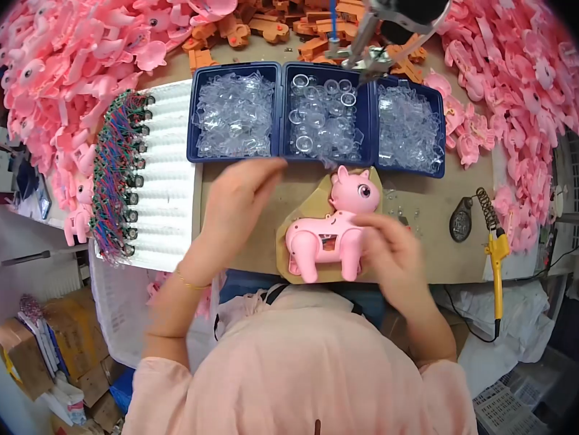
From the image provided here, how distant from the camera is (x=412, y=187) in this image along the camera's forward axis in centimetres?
37.7

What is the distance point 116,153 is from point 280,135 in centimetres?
30.7

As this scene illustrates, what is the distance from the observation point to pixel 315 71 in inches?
12.63

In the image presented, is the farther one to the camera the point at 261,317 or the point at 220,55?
the point at 220,55

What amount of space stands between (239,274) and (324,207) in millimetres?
253

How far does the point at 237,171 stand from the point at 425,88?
13.94 inches

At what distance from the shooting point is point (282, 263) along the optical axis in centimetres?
32.9

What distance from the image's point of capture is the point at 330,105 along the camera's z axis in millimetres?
331

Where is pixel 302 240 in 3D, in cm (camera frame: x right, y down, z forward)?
(1.7, 2.9, 28.9)

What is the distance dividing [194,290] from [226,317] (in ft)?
0.73

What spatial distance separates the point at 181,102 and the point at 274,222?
11.45 inches

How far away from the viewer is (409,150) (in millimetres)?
328

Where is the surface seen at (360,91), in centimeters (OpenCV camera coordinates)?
(11.9, -20.8, 31.4)

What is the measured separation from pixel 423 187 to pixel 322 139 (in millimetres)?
227

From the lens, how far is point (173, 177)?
0.36 metres

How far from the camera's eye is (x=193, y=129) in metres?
0.31

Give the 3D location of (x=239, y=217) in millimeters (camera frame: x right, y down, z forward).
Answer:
(-52, 0, 227)

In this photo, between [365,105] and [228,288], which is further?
[228,288]

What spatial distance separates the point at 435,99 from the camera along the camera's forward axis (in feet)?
0.98

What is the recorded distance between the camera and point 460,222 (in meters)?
0.37
